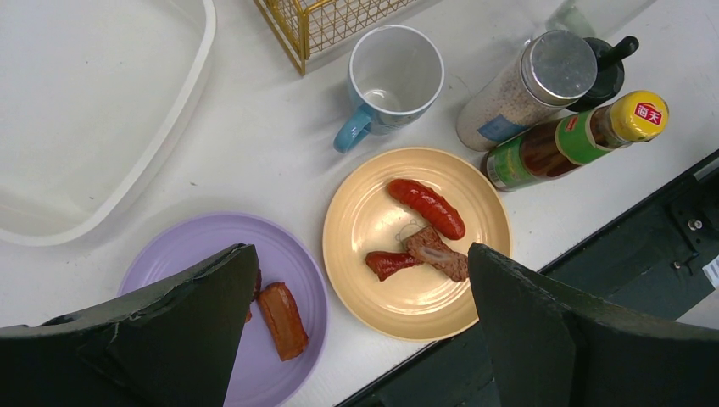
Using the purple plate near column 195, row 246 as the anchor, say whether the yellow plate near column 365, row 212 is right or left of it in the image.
Right.
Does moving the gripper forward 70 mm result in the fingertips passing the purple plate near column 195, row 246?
No.
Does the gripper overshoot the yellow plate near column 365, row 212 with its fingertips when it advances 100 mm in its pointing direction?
No.
